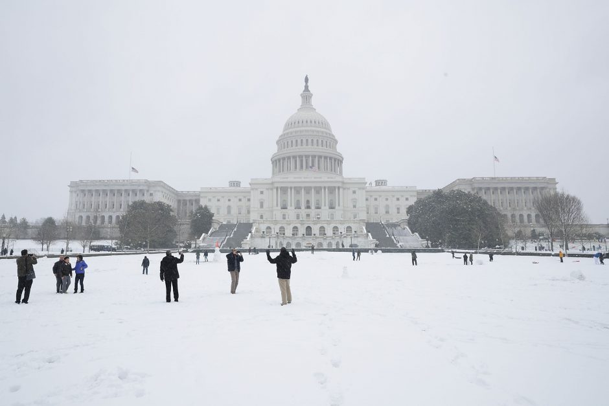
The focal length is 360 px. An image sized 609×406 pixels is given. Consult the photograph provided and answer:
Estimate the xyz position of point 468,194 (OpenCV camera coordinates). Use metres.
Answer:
(30.94, -1.59, 67.44)

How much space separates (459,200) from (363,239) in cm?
1952

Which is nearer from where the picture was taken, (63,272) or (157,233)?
(63,272)

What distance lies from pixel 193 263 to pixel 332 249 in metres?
30.8

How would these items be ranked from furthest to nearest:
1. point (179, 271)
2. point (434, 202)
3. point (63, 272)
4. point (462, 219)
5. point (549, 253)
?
1. point (434, 202)
2. point (462, 219)
3. point (549, 253)
4. point (179, 271)
5. point (63, 272)

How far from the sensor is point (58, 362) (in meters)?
5.82

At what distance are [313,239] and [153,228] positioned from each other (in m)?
32.7

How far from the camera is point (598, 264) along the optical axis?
1096 inches

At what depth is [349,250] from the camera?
2178 inches

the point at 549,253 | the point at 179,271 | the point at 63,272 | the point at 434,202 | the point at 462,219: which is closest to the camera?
the point at 63,272

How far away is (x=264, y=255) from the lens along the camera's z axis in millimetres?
45969

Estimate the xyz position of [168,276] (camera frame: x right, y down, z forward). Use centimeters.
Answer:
(-440, 239, 1155)

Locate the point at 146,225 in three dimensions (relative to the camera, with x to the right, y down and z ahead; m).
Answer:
(-26.27, 3.65, 59.12)

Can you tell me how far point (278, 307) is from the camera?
10.4 meters

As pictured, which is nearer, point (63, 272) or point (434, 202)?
point (63, 272)

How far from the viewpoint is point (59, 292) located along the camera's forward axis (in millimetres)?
13938

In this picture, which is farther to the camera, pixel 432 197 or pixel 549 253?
pixel 432 197

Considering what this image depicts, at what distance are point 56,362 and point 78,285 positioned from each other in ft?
35.9

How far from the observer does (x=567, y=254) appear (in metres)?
38.1

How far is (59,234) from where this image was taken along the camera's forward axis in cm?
7931

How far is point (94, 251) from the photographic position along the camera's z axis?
2379 inches

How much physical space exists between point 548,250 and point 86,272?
6679 cm

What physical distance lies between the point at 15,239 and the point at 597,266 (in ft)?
302
